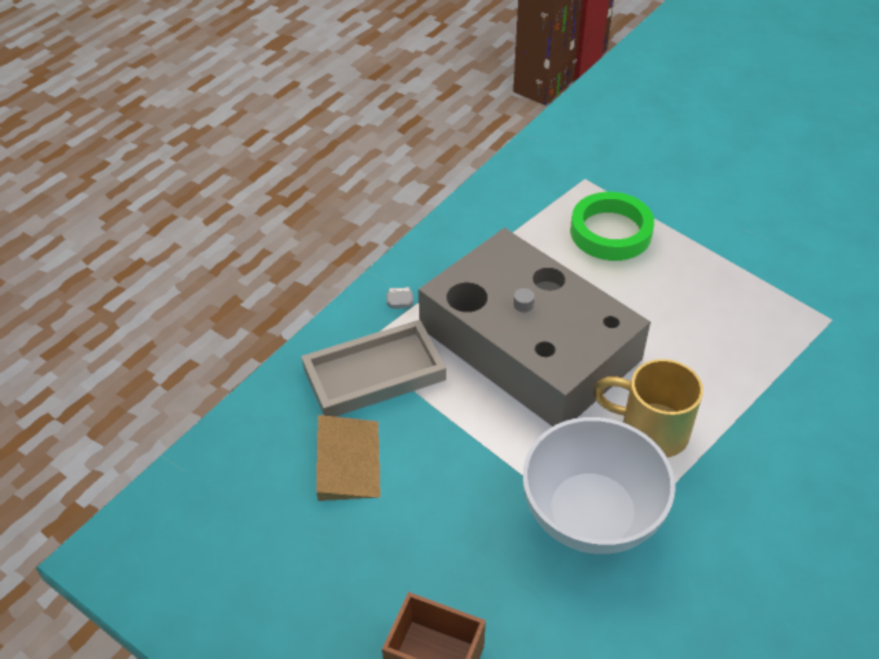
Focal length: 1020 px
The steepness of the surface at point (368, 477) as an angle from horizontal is 15 degrees.
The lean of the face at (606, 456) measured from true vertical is 37 degrees.
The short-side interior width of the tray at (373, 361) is 0.063 m.
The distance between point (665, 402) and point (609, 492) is 0.136 m.
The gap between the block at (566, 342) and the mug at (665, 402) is 0.005 m.
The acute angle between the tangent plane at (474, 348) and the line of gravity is 0 degrees.
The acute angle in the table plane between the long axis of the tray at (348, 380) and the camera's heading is 68 degrees.
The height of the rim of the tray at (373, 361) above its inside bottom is 0.014 m.
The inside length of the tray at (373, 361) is 0.127 m.
